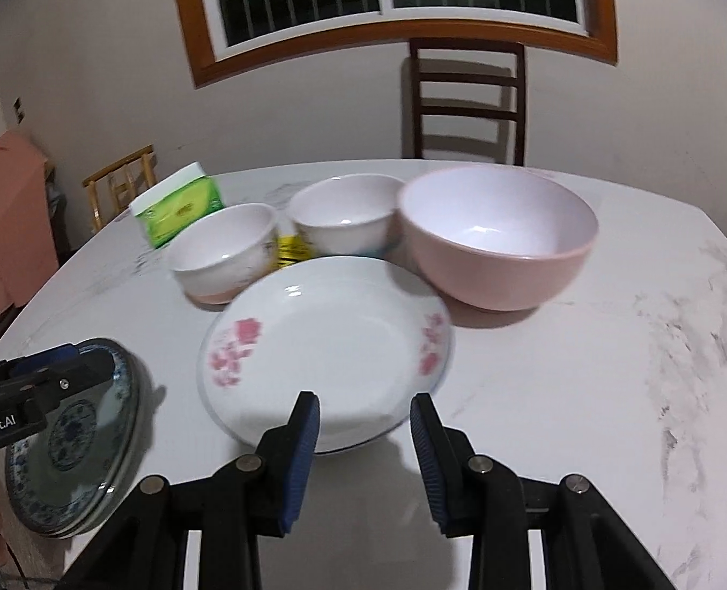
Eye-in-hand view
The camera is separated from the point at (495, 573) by 4.0 cm.
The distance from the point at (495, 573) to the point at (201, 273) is 25.9 cm.
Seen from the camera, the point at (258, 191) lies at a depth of 52.0 cm.
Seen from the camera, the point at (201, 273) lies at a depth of 23.9 cm.
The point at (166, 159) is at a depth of 124.5 cm.
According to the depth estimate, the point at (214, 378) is 20.1 cm from the camera.
